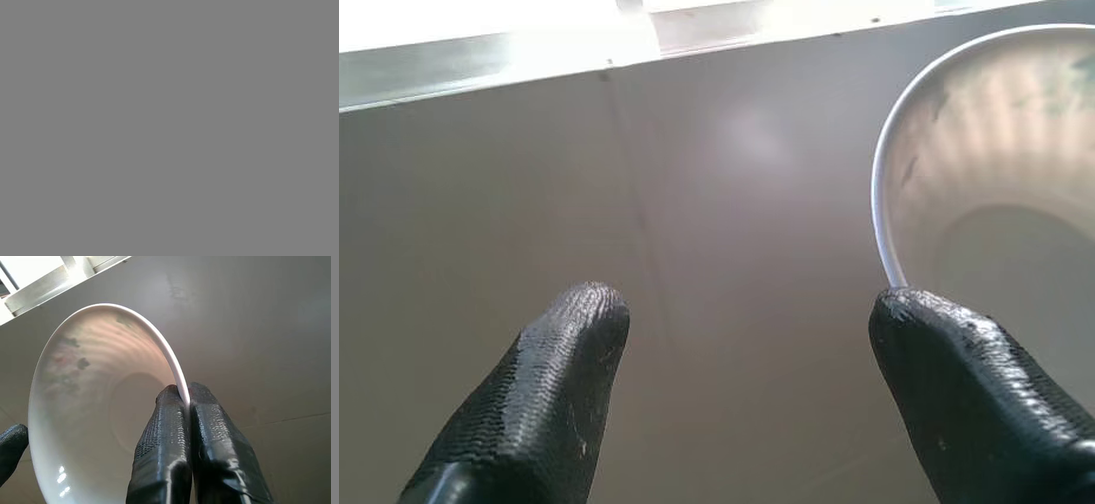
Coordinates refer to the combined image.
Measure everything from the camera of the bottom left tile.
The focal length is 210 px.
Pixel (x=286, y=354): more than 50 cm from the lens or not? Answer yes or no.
No.
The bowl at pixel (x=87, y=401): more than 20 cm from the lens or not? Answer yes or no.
No.
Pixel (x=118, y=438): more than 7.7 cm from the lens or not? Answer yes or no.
Yes.
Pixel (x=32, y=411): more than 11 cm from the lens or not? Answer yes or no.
Yes.
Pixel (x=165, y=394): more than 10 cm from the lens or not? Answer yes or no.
No.
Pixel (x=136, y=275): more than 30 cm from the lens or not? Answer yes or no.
No.
